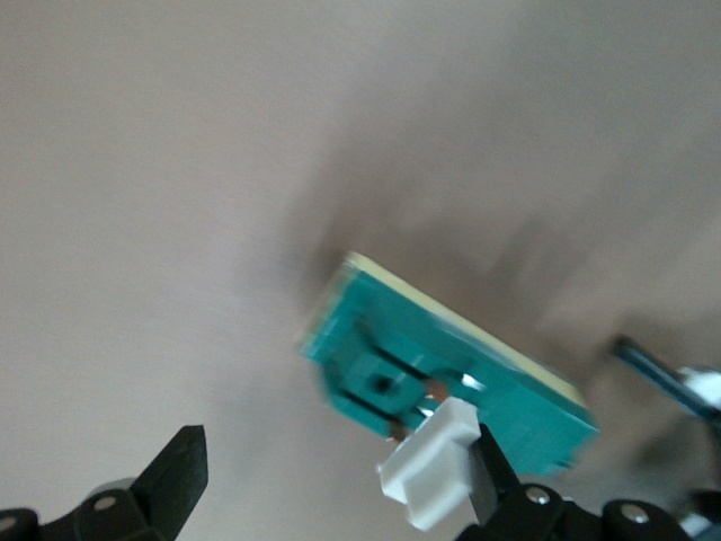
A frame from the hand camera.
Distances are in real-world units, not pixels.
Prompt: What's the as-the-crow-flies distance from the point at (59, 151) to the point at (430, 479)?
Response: 18.6 centimetres

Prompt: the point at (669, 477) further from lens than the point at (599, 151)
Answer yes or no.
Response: Yes

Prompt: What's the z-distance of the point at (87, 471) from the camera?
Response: 22.9 centimetres

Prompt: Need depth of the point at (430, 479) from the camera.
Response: 13.0 centimetres

